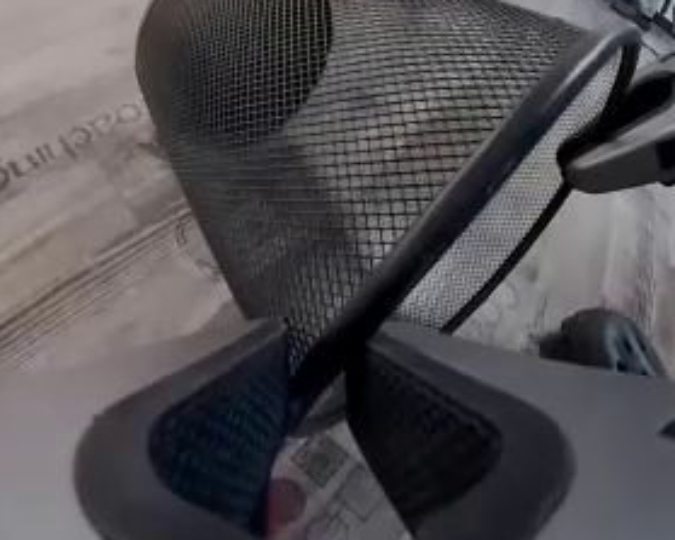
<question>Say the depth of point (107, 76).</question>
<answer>325 mm</answer>
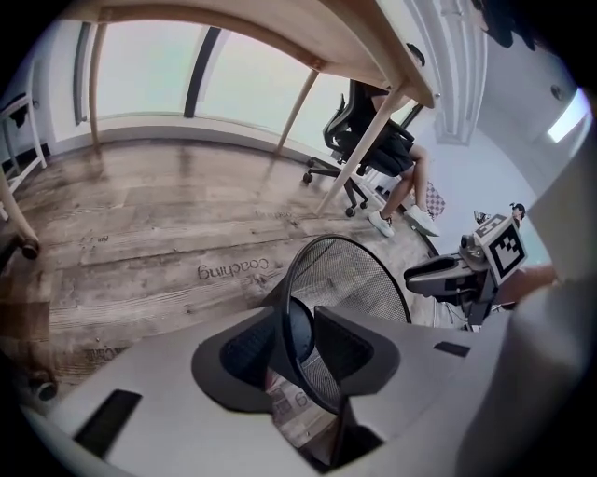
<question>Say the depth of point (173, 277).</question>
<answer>276 mm</answer>
